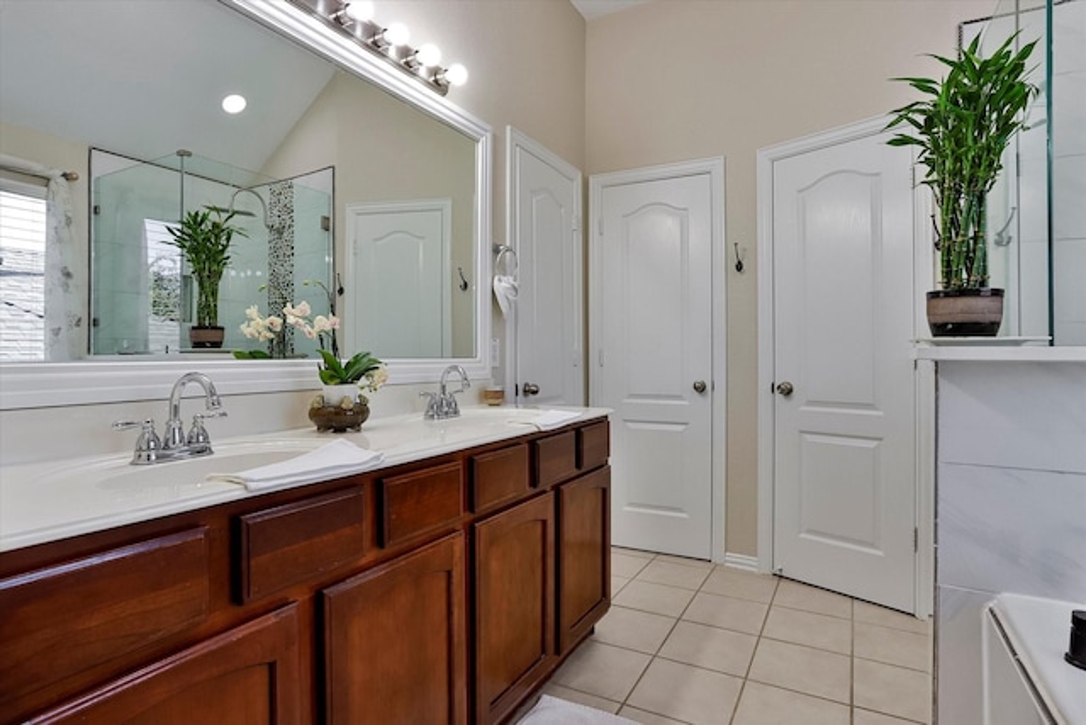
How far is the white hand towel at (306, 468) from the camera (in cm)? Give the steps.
Edges: (211, 478), (381, 454)
Actual span ≈ 31.1 cm
Span in pixels = √((381 − 211)² + (478 − 454)²) = 172 px
Focal length ≈ 590 px
Depth = focal length × actual span / span in pixels = 590 × 31.1 / 172 = 106.7 cm
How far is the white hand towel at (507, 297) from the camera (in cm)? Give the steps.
Edges: (505, 275), (505, 315)
Actual span ≈ 17.8 cm
Span in pixels = 315 − 275 = 40 px
Depth = focal length × actual span / span in pixels = 590 × 17.8 / 40 = 262.6 cm
